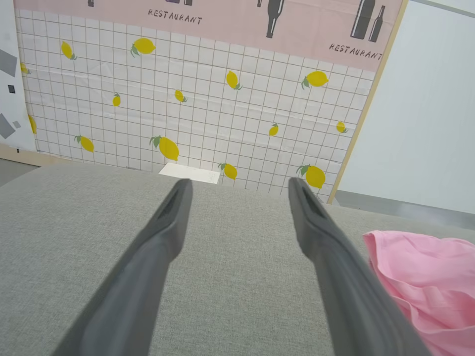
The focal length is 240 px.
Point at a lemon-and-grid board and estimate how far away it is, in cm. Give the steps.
Pixel: (201, 103)
Edge pixels: (24, 79), (351, 134)
Size in pixels = √((351 - 24)² + (134 - 79)²) = 332 px
True size ≈ 124.0 cm
Distance = focal length × true size / size in pixels = 240 × 124.0 / 332 = 89.6 cm
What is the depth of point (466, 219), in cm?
113.7
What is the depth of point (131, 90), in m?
0.866
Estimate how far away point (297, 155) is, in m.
0.912
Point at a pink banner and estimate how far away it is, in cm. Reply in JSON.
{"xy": [331, 31], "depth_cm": 73.9}
